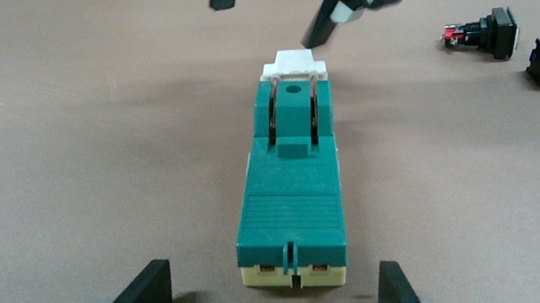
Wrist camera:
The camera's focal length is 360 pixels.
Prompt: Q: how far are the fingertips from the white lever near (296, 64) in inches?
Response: 4.8

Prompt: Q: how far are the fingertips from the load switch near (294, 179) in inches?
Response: 1.9

